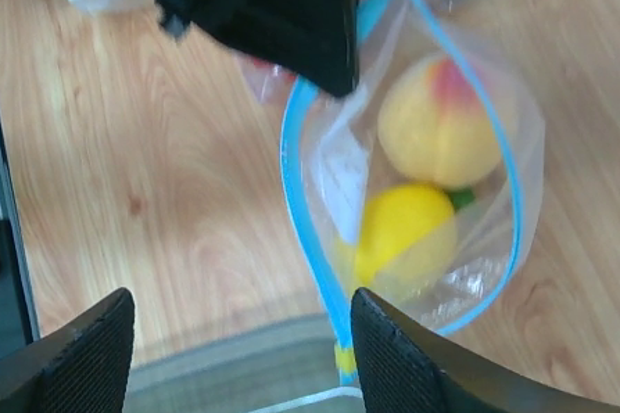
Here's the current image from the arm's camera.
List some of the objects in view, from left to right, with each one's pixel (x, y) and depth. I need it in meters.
yellow lemon: [408, 232]; 0.307 m
yellow lemon: [433, 126]; 0.293 m

